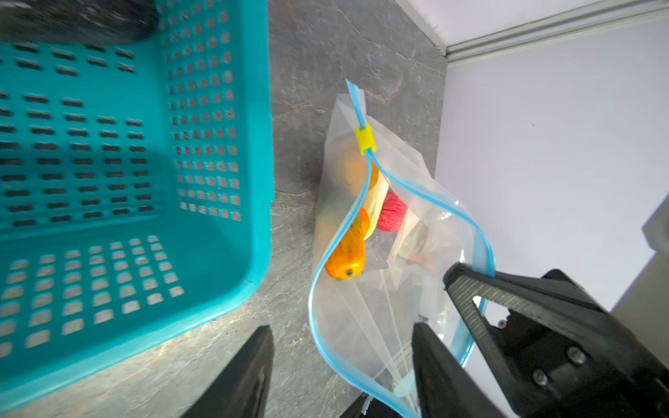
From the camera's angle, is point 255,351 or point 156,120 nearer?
point 255,351

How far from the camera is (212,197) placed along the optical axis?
0.174 m

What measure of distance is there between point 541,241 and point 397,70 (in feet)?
1.583

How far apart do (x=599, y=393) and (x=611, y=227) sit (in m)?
0.551

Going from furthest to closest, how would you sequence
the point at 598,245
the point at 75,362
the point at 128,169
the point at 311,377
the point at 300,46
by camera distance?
the point at 598,245, the point at 311,377, the point at 300,46, the point at 128,169, the point at 75,362

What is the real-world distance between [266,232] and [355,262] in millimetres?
85

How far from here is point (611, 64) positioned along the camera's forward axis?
44.9 cm

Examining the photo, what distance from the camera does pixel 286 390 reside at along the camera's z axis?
1.104 ft

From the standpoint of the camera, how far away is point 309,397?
37.5 centimetres

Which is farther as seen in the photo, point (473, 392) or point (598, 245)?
point (598, 245)

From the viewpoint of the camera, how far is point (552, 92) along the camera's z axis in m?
0.508

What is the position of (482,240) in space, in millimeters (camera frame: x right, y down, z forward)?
(79, 18, 130)

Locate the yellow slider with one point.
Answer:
[364, 140]

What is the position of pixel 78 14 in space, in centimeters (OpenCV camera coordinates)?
(-15.0, -10.4, 13.6)

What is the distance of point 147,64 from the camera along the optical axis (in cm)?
17.9

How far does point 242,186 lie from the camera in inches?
6.04

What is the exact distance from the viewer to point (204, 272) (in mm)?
157

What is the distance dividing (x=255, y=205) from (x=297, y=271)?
19.1 centimetres

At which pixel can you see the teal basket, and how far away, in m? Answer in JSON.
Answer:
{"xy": [232, 253], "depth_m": 0.164}
